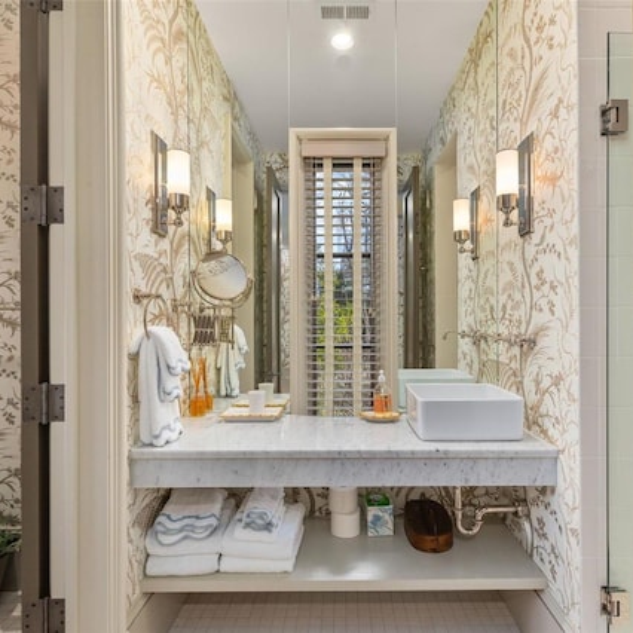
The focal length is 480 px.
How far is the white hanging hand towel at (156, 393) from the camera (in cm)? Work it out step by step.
Opposite edges: (156, 325), (167, 444)
Real size ~ 39.6 cm
Size in the image = sqrt((167 - 156)**2 + (444 - 325)**2) = 120 px
Depth = focal length * real size / size in the image = 480 * 39.6 / 120 = 158.4 cm
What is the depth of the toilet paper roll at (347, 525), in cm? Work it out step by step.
Opposite edges: (330, 523), (361, 523)
Real size ~ 12.3 cm
Size in the image = 361 - 330 = 31 px
Depth = focal length * real size / size in the image = 480 * 12.3 / 31 = 190.5 cm
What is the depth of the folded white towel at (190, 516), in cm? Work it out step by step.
Opposite edges: (155, 519), (220, 519)
Real size ~ 23.2 cm
Size in the image = 220 - 155 = 65 px
Depth = focal length * real size / size in the image = 480 * 23.2 / 65 = 171.3 cm
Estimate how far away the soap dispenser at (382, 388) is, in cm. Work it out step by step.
Opposite edges: (381, 369), (381, 413)
Real size ~ 18.9 cm
Size in the image = 413 - 369 = 44 px
Depth = focal length * real size / size in the image = 480 * 18.9 / 44 = 206.2 cm
